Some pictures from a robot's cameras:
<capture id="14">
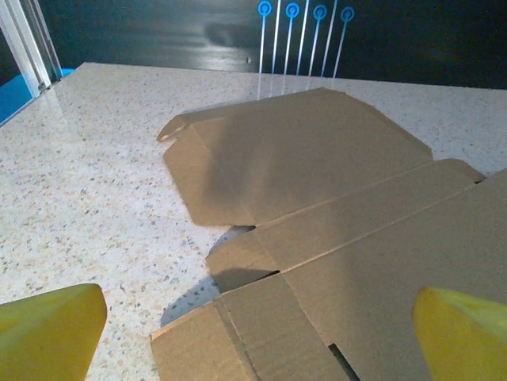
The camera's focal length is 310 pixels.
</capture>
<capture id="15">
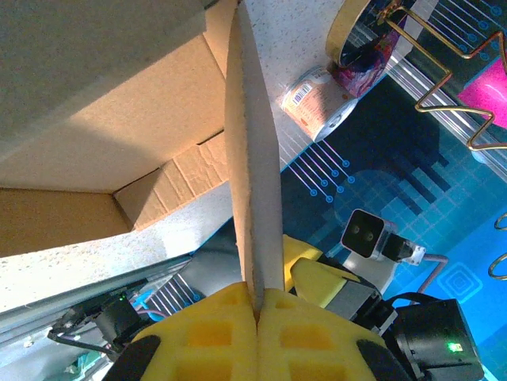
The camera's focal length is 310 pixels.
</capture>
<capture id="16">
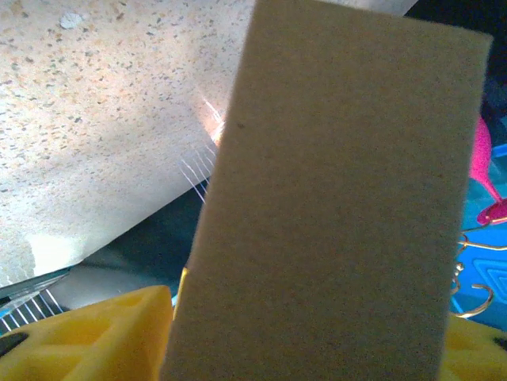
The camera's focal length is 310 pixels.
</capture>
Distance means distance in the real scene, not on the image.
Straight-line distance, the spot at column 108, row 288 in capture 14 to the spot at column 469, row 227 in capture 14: 26.0 centimeters.
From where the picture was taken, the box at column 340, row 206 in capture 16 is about 5.2 centimeters away.
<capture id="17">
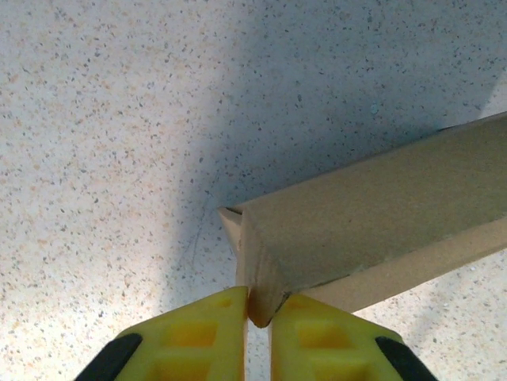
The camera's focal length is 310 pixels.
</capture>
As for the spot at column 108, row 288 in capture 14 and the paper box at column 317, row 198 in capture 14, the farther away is the paper box at column 317, row 198 in capture 14.
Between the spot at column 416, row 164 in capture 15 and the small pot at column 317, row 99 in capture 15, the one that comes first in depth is the small pot at column 317, row 99 in capture 15.
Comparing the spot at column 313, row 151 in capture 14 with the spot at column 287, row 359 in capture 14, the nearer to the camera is the spot at column 287, row 359 in capture 14.
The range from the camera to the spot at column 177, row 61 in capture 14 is 45.2 centimeters.
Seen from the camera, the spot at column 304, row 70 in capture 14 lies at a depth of 45.4 centimeters.
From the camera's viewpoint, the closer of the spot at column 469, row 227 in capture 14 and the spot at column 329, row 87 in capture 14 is the spot at column 469, row 227 in capture 14.
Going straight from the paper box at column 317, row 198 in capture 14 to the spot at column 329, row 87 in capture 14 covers 24.6 centimeters.
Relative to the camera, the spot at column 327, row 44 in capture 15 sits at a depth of 34.3 centimeters.
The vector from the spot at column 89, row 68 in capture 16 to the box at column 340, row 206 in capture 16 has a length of 14.1 centimeters.
